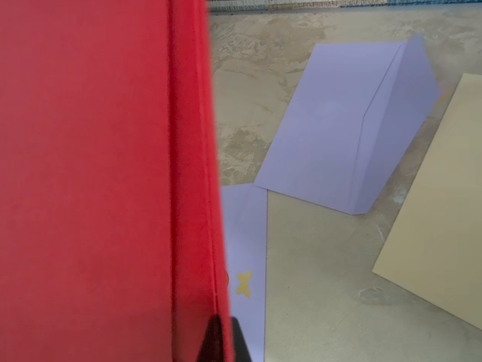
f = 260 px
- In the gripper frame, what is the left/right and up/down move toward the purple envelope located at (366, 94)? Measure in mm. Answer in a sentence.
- The in-plane displacement from the gripper axis to the purple envelope located at (366, 94) amounts to 171 millimeters to the right and 48 millimeters up.
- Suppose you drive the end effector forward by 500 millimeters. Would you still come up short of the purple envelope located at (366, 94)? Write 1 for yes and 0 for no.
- 0
